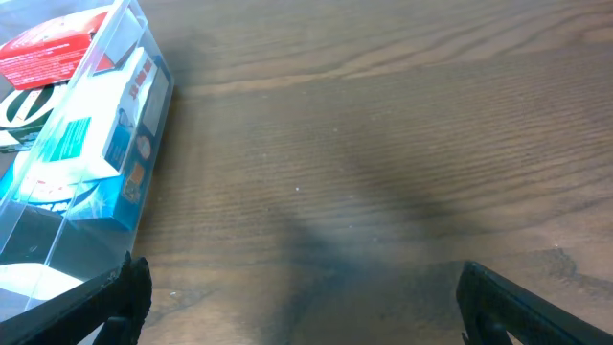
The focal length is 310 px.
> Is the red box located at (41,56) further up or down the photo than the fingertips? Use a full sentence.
The red box located at (41,56) is further up in the photo.
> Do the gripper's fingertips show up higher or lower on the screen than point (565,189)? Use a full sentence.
The gripper's fingertips are lower in the picture.
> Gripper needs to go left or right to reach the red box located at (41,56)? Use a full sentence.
With respect to the fingers, the red box is located on the left.
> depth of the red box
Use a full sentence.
The estimated depth of the red box from the camera is 22.7 cm.
